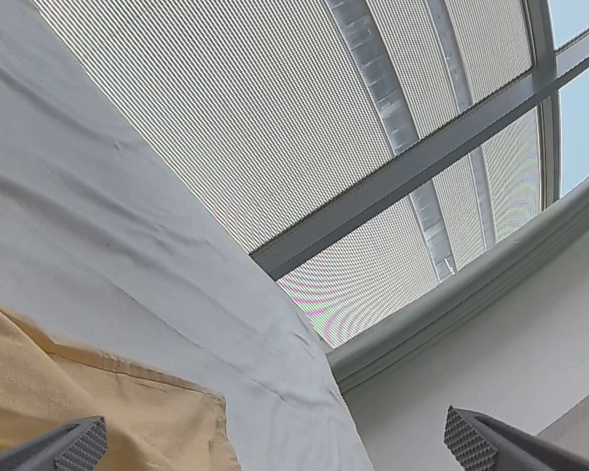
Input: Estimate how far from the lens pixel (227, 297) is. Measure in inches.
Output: Roughly 34.0 in.
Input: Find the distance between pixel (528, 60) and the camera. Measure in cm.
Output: Roughly 150.8 cm.
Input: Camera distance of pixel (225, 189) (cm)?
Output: Roughly 137.2 cm.
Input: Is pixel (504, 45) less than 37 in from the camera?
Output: No.
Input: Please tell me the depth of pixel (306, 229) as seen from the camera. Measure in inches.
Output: Roughly 61.3 in.
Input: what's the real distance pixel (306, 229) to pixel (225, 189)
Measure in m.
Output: Roughly 0.395 m.
